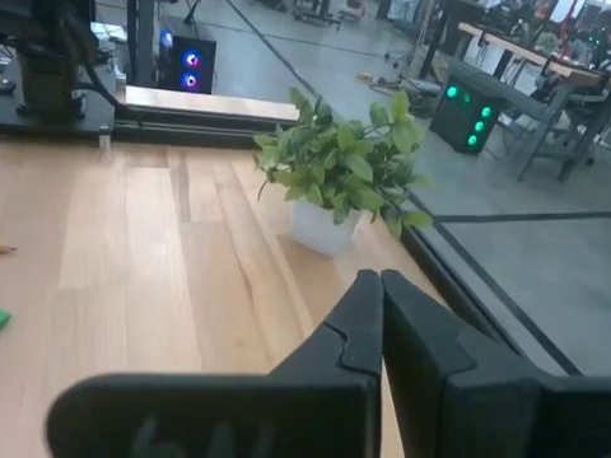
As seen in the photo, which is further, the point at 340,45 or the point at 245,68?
the point at 340,45

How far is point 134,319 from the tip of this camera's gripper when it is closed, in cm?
25.5

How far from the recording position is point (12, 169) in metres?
0.424

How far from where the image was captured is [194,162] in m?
0.515

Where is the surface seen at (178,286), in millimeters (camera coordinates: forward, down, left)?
(349, 48, 104)

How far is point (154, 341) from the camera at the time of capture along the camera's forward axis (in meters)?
0.302

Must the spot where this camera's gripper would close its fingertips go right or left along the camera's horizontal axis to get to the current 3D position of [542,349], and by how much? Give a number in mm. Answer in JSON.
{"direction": "right", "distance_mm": 948}

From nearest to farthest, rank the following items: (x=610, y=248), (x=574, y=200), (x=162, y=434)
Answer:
1. (x=162, y=434)
2. (x=610, y=248)
3. (x=574, y=200)

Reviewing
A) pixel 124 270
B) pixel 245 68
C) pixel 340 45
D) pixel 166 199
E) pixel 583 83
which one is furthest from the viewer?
pixel 340 45

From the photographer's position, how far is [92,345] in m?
0.289

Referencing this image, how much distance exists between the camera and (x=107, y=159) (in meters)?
0.477

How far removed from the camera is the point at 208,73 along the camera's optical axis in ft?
7.869

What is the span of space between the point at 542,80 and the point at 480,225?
4.859 ft

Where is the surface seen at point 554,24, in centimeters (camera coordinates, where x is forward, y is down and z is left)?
(299.5, -156.1, -190.0)

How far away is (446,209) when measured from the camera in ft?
7.875

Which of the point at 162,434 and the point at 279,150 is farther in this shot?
the point at 279,150

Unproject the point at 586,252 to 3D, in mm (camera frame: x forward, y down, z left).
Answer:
(2355, 141, -1682)

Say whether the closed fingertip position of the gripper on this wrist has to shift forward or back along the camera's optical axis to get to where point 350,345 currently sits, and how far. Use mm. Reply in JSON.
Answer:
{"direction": "back", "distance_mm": 42}

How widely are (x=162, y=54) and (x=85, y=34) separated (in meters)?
2.132

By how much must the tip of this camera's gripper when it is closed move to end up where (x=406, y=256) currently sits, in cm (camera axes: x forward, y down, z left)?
(34.7, 1.3, -9.6)

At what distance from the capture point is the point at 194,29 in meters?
2.405

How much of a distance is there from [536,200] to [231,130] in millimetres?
2823

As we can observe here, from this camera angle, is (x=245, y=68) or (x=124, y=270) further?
(x=245, y=68)

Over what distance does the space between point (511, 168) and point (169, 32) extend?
102.36 inches

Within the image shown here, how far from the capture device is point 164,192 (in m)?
0.450

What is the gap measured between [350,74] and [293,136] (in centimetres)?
433.5

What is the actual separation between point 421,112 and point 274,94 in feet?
4.619
